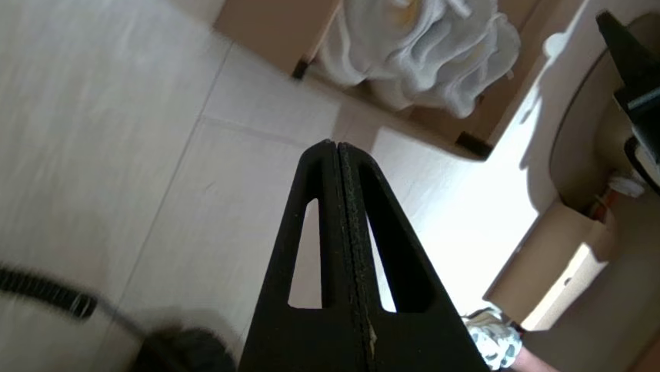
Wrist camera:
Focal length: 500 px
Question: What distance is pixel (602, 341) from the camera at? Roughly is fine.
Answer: approx. 49 in

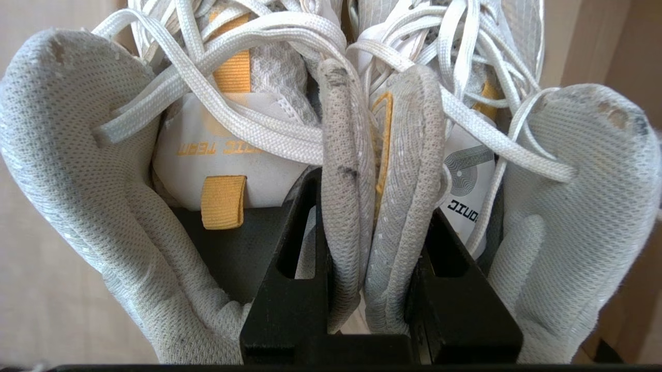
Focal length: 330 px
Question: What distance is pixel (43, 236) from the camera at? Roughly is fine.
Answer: approx. 17 in

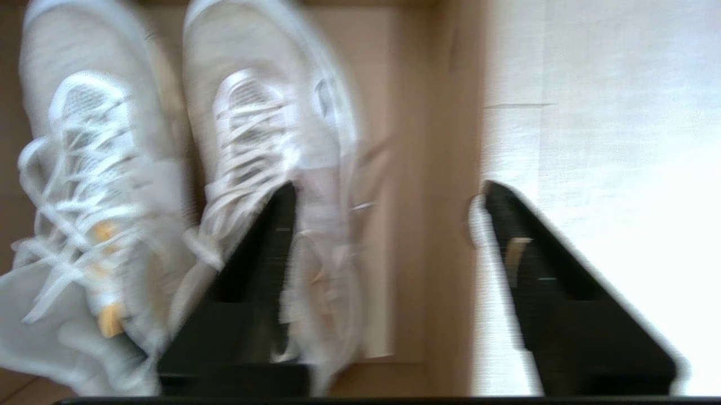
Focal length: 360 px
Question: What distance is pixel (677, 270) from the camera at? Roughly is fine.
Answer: approx. 12 in

